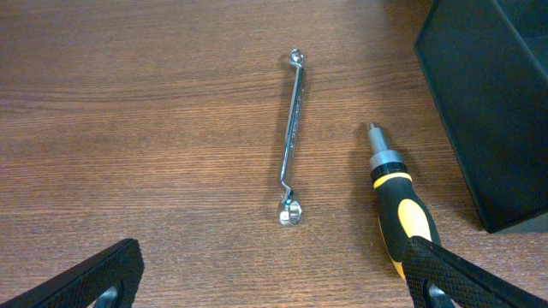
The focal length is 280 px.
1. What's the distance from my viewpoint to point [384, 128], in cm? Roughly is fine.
Its depth is about 22 centimeters.
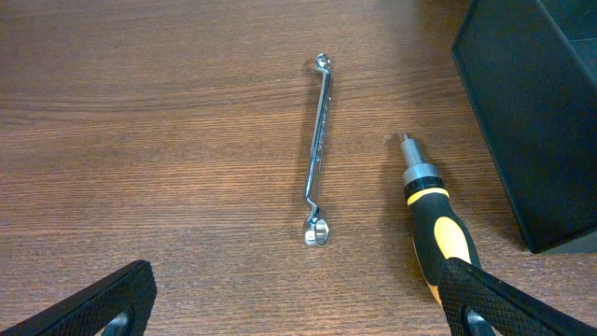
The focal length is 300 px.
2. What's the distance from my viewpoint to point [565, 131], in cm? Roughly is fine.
Its depth is about 15 centimeters.
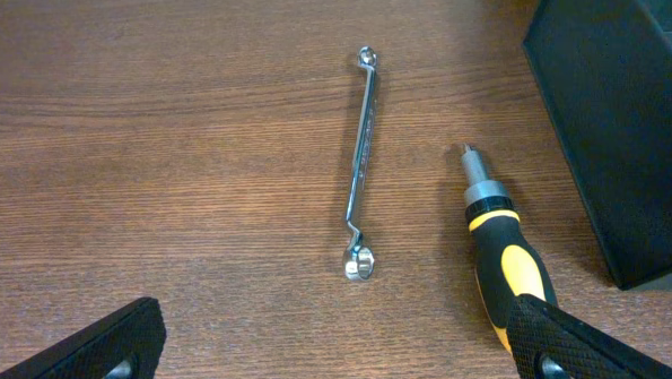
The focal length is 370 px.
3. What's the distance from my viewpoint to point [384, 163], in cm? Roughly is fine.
Its depth is about 23 centimeters.
